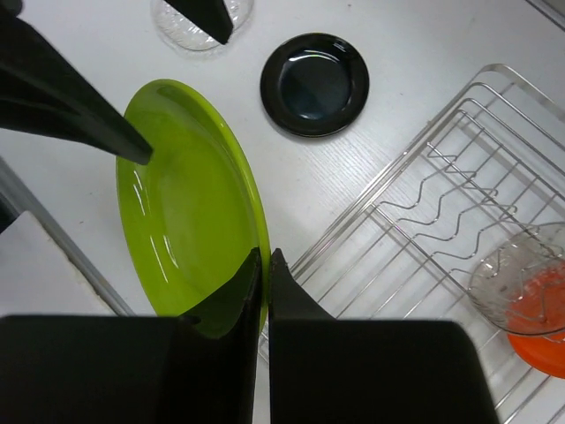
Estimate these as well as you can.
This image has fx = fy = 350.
More than 31 centimetres wide: is that true of the glossy black plate located at (314,79)?
[1] Yes [2] No
Answer:
2
Which is at a greater distance from the camera, the lime green plate located at (191,209) or the orange plate located at (544,353)?
[1] the lime green plate [2] the orange plate
Answer:
2
So how far is the orange plate located at (544,353) from the glossy black plate located at (314,79)?
[1] 42.5 centimetres [2] 19.7 centimetres
Answer:
1
